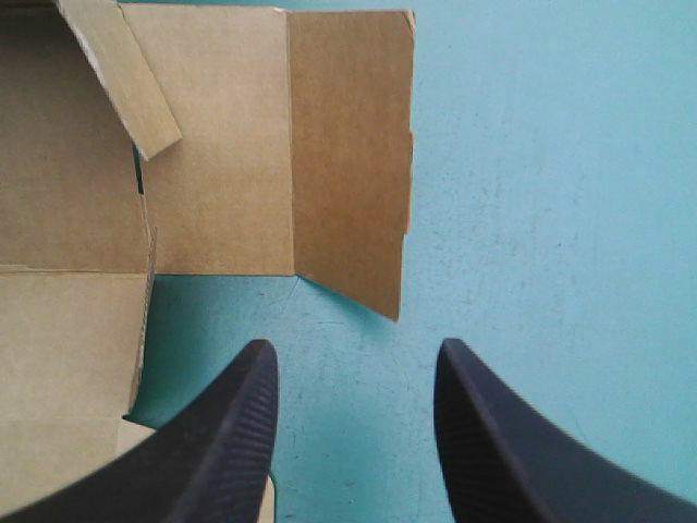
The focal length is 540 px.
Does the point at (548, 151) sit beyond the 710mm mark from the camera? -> No
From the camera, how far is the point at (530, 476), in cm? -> 6.9cm
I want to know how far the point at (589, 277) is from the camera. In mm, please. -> 402mm
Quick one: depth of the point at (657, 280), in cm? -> 40.3cm
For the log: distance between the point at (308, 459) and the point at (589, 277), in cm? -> 24.0cm
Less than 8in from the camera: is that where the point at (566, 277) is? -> No
